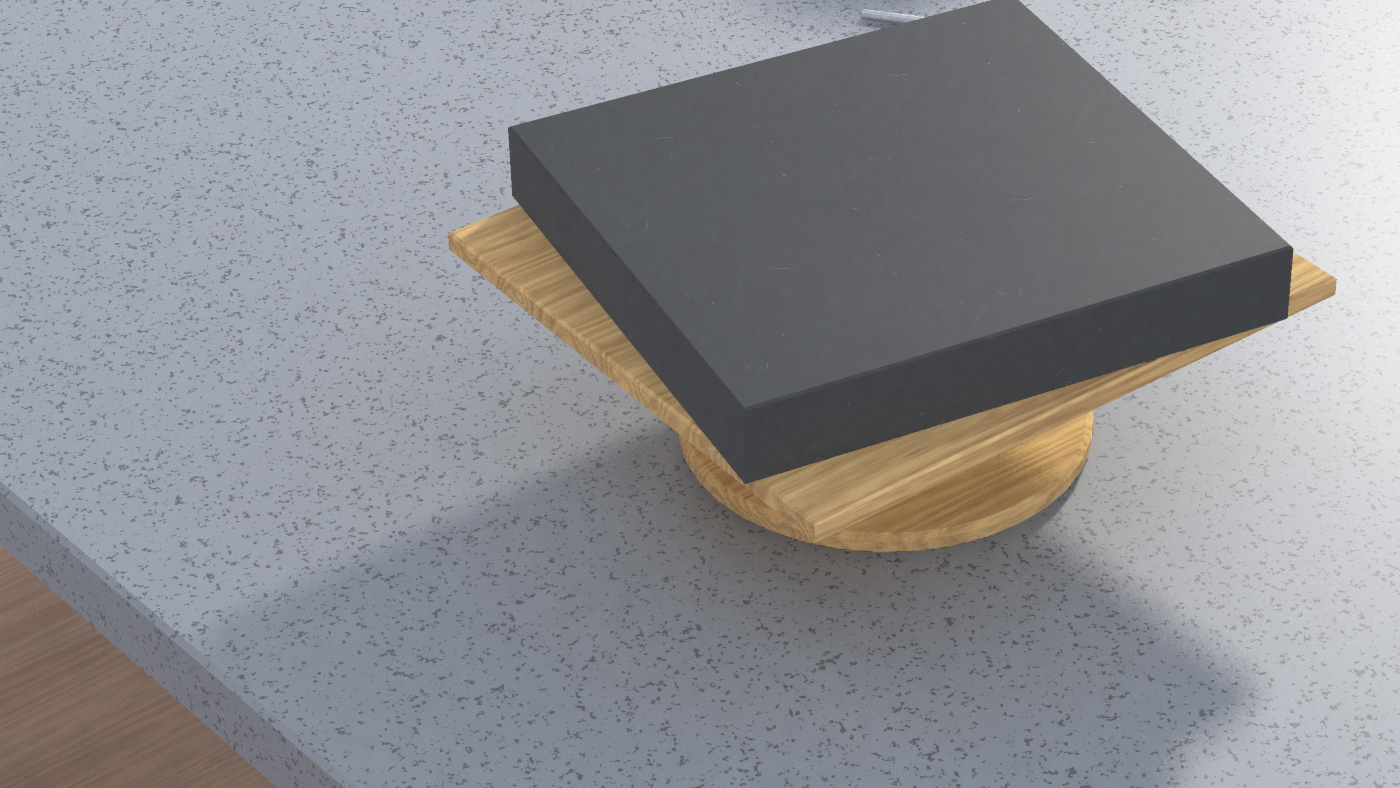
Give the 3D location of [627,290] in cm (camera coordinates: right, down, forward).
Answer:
(-2.2, -3.2, 113.7)

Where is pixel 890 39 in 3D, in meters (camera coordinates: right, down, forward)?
(0.064, -0.119, 1.241)

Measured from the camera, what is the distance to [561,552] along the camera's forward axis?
46.33 inches

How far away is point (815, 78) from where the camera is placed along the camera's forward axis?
1221mm

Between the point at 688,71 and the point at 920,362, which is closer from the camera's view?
the point at 920,362

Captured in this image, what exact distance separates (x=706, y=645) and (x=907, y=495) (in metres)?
0.089

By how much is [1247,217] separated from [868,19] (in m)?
0.328

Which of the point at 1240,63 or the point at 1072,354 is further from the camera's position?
the point at 1240,63

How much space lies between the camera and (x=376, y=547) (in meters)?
1.181

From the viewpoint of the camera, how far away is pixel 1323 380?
1243mm

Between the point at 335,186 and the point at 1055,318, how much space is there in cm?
35.1

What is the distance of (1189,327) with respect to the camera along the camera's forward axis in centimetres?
113.3

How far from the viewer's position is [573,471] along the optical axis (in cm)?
121.2

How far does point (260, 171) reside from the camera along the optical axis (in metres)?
1.366

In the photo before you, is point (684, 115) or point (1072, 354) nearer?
point (1072, 354)

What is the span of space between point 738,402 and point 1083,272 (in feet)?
0.405

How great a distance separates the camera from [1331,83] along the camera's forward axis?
1.399m

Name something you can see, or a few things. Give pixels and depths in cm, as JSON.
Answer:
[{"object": "box", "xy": [892, 233], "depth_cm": 114.5}]
